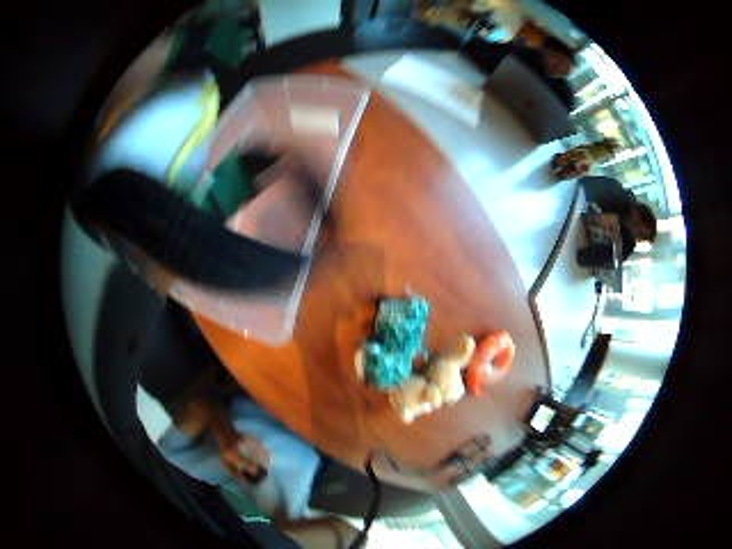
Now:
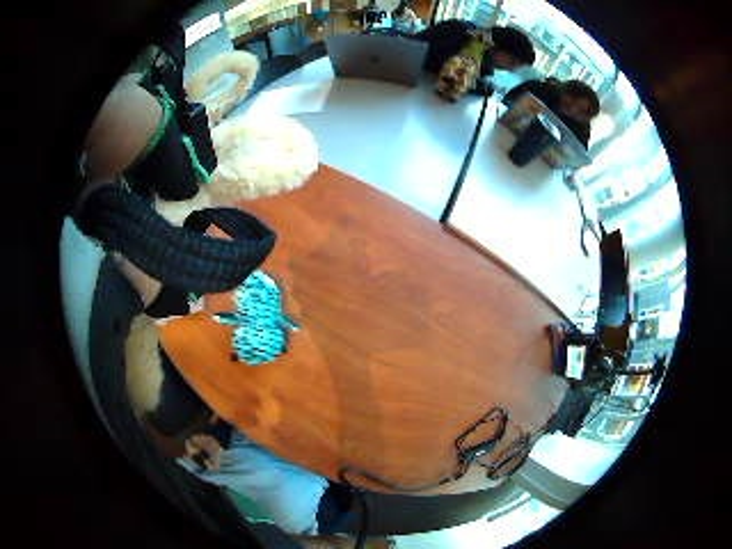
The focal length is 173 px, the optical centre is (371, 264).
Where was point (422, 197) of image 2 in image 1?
[526, 266]
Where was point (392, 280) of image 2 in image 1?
[490, 327]
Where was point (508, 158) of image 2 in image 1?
[576, 254]
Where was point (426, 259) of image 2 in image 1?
[512, 318]
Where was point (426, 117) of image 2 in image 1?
[545, 187]
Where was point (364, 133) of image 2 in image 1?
[509, 180]
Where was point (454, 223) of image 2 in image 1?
[537, 298]
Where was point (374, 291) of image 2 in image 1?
[478, 332]
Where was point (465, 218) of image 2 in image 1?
[542, 297]
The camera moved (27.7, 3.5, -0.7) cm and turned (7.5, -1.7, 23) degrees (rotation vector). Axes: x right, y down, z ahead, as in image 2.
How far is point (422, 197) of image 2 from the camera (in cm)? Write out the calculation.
In image 1: (526, 266)
Lens distortion: too large to triangulate
Estimated depth: about 34.7 cm
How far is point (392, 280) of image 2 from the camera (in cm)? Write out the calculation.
In image 1: (490, 327)
Lens distortion: too large to triangulate
Estimated depth: about 30.5 cm
